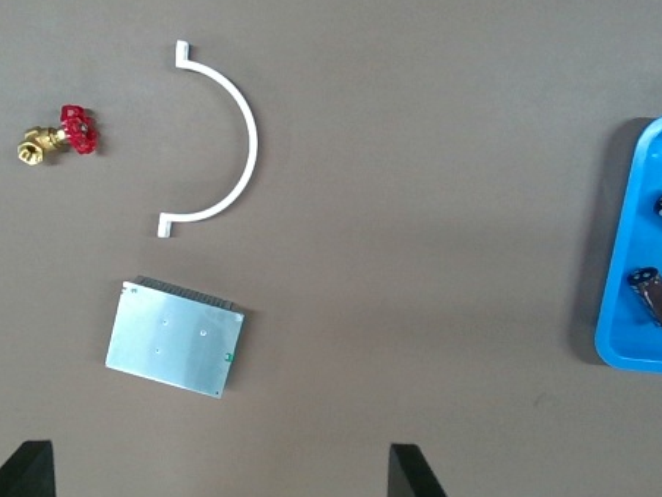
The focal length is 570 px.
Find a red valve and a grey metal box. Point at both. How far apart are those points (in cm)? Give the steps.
Red valve: pixel (81, 129), depth ~ 55.8 cm
Grey metal box: pixel (175, 334), depth ~ 59.7 cm
Gap across the image ~ 22.4 cm
Depth gap = 59.7 - 55.8 = 3.9 cm
Distance = sqrt(gap across the image**2 + depth gap**2) = sqrt(22.4**2 + 3.9**2) = 22.7 cm
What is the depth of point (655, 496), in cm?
65.0
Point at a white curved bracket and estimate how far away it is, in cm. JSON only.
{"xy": [182, 52], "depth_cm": 56.2}
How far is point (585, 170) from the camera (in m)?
0.58
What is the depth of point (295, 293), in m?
0.62
